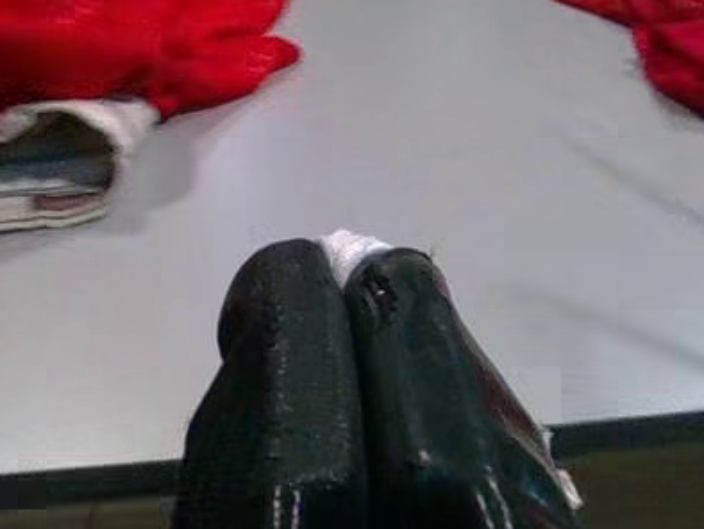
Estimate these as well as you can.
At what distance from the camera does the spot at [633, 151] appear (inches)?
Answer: The depth is 16.7 inches.
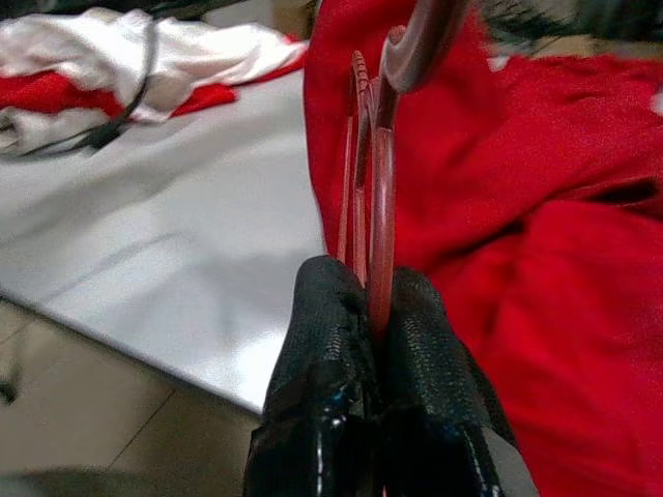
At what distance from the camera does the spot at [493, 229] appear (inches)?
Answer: The depth is 9.1 inches.
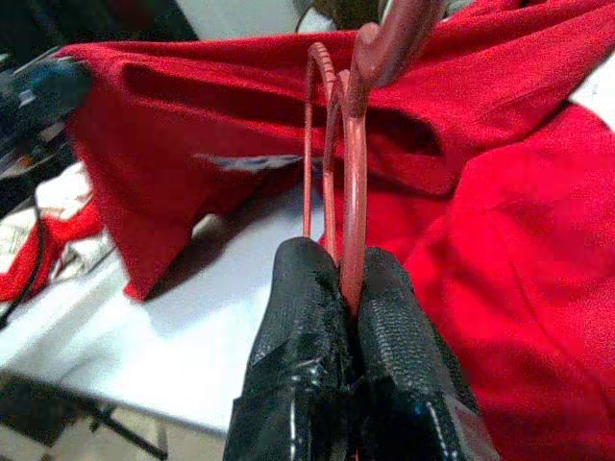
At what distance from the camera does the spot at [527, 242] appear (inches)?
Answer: The depth is 6.7 inches.
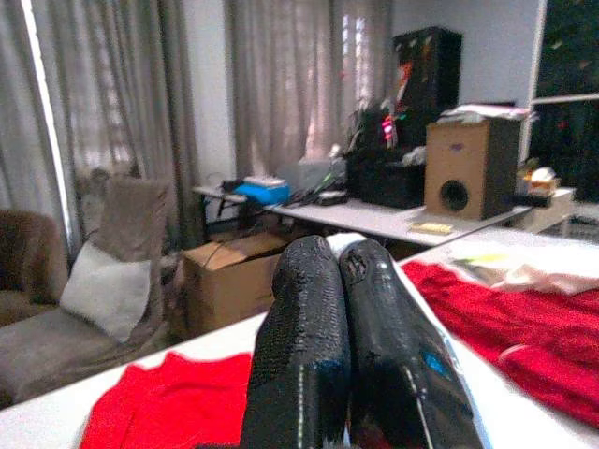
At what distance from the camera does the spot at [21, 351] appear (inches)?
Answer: The depth is 41.3 inches.
